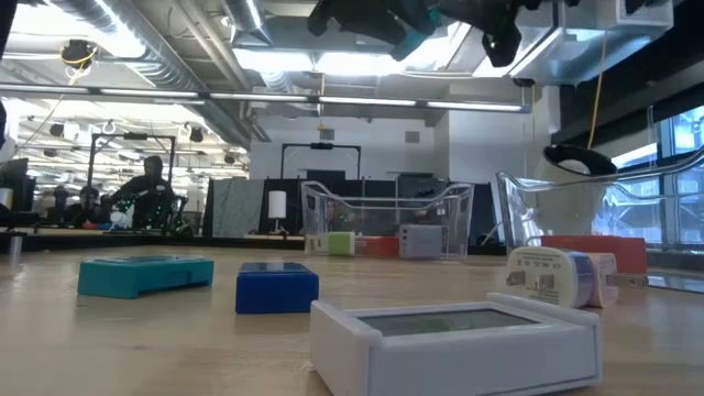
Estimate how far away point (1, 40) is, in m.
0.39
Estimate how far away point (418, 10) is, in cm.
35.4
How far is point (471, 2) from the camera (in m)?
0.40
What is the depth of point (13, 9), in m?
0.39
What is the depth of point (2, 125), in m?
0.39
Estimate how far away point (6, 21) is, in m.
0.39
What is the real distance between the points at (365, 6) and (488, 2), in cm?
14.4
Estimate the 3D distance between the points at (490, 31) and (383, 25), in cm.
11.9
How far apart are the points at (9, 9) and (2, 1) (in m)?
0.008
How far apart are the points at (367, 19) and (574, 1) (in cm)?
21.4
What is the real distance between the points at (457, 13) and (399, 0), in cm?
9.8
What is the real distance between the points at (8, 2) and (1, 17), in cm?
1.7
